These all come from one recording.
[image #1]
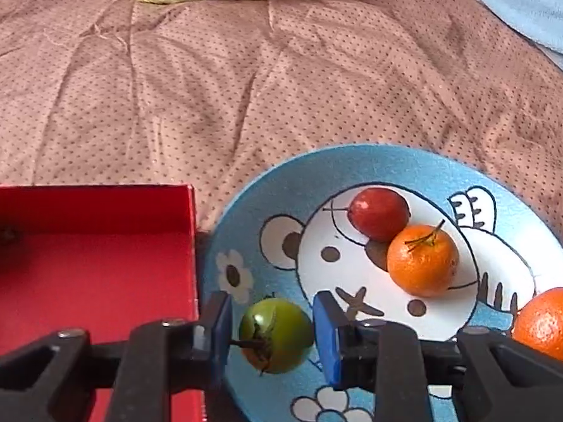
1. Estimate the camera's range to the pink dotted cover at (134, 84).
34.2 cm
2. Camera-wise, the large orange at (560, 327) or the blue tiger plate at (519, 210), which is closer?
the large orange
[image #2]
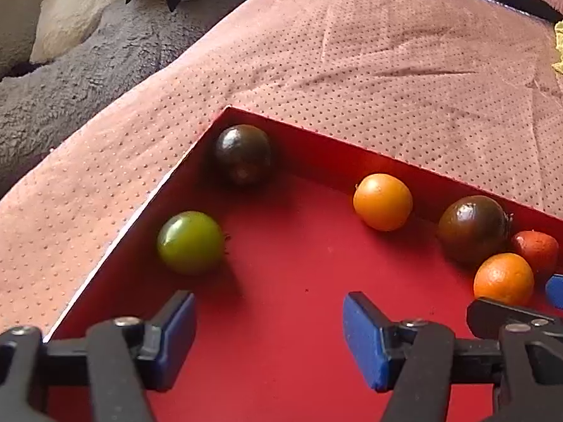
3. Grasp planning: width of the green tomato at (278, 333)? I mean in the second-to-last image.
2.3 cm
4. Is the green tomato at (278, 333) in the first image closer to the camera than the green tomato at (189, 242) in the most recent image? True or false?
true
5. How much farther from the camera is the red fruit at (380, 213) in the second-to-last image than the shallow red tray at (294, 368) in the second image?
4.8 cm
